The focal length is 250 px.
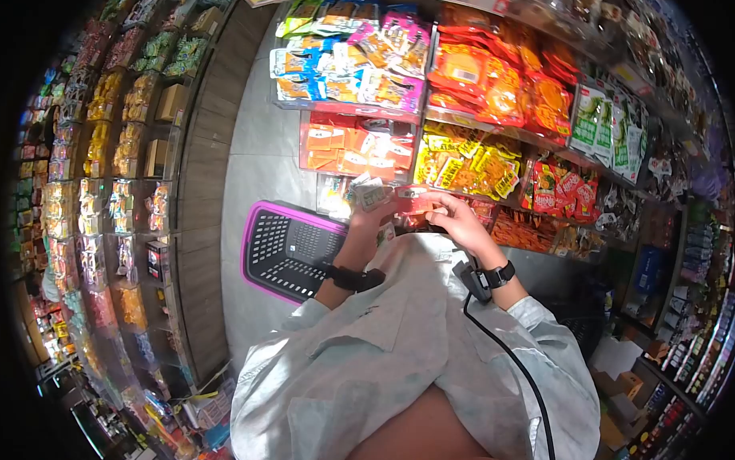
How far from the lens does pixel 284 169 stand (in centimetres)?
147.1

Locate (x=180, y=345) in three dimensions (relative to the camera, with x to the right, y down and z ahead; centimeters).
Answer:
(-123.0, 73.2, 111.3)

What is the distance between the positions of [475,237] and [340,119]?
1.448ft

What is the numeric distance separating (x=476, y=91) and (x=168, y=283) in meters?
1.560

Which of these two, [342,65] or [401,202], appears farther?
[401,202]

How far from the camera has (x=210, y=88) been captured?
112.3 centimetres

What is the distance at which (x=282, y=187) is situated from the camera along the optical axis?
151.1cm

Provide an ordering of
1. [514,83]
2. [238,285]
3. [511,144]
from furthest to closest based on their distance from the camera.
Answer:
1. [238,285]
2. [511,144]
3. [514,83]

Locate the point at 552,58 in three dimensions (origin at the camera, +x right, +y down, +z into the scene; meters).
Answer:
(0.317, -0.305, 0.256)

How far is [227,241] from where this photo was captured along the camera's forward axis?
5.318 feet

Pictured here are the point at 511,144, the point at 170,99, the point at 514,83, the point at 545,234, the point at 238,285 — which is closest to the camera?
the point at 514,83

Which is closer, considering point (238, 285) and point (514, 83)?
point (514, 83)

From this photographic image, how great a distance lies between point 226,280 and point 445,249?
1723 mm

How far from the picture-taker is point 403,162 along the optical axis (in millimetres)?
613

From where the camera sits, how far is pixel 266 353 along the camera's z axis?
0.287 meters

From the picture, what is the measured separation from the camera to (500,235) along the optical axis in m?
0.774

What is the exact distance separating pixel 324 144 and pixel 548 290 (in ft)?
5.232

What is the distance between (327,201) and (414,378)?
0.711 m

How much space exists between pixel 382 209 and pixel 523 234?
605 millimetres

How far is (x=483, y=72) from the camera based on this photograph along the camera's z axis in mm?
309

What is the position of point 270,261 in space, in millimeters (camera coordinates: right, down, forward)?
(-547, 174, 1308)

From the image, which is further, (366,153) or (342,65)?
(366,153)

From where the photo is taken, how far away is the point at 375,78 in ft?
1.179
